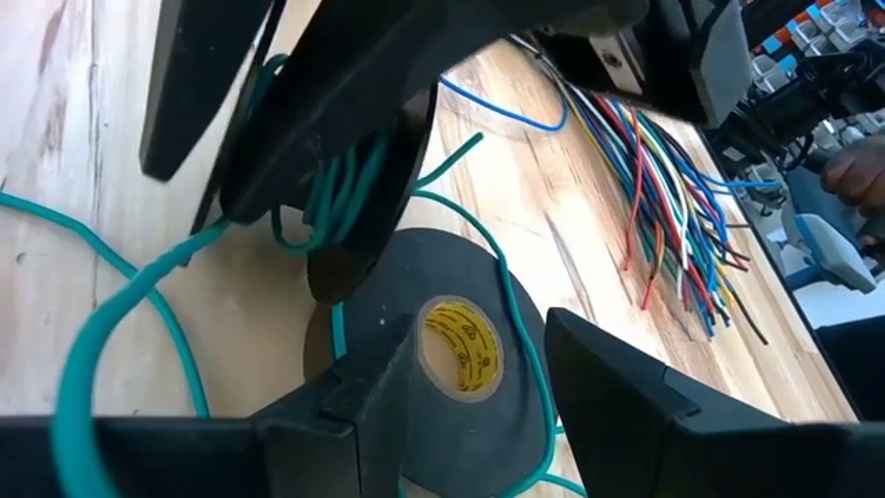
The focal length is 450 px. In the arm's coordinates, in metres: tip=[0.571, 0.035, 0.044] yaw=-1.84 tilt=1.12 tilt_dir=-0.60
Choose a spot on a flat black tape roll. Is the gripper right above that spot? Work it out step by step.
Flat black tape roll: at (463, 347)
Where the gripper would land: (435, 367)
Error right in the picture: about 0.009 m
Error up in the picture: about 0.008 m
Picture right, in the arm's axes = (cos(yaw), sin(yaw)) = (cos(-1.84), sin(-1.84)) = (-0.266, -0.964)
Picture up, in the arm's axes = (-sin(yaw), cos(yaw)) = (0.964, -0.266)
Move = error right * picture right + error up * picture up = 0.009 * (-0.266, -0.964) + 0.008 * (0.964, -0.266) = (0.005, -0.011) m
Goal = tip + move = (0.571, 0.035) + (0.005, -0.011) = (0.576, 0.024) m
Length of the move = sqrt(0.005^2 + (-0.011)^2) = 0.012 m
Lined up (within 0.02 m)? 0.012 < 0.02, so yes
